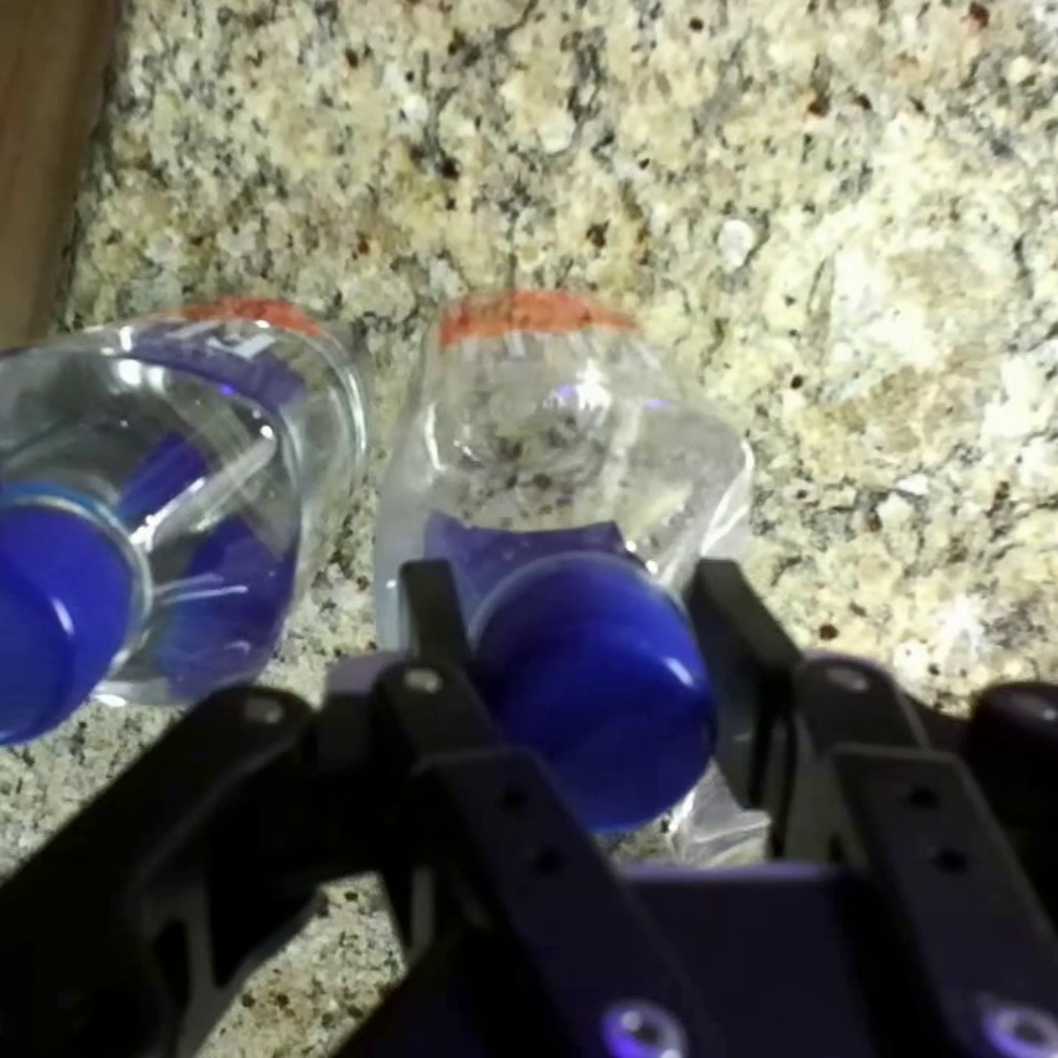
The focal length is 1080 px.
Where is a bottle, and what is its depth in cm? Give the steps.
Pixel: (157, 443)
Edges: (77, 333), (163, 703)
Apparent span = sqrt((163 - 77)^2 + (703 - 333)^2) = 380 px
True span: about 6.6 cm
Distance from the camera = focal length * true span / apparent span = 1080 * 6.6 / 380 = 18.8 cm
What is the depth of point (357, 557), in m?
0.321
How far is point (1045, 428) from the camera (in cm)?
28.9
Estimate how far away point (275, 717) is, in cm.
11.8
